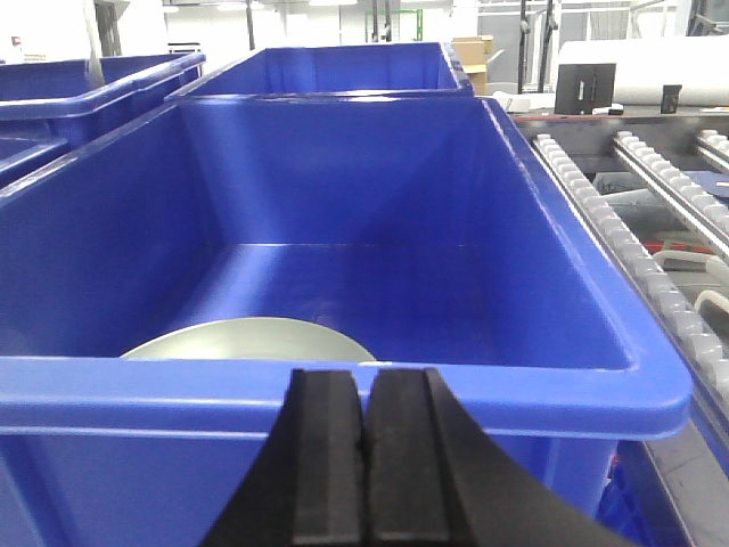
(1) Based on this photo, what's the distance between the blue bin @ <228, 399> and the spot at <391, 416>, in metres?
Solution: 0.10 metres
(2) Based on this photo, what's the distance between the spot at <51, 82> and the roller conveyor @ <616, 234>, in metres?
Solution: 0.79 metres
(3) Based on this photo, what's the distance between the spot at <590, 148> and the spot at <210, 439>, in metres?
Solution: 0.97 metres
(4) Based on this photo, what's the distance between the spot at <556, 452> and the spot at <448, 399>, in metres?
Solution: 0.12 metres
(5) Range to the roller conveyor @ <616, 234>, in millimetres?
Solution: 668 millimetres
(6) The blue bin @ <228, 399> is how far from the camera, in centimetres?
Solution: 18 centimetres
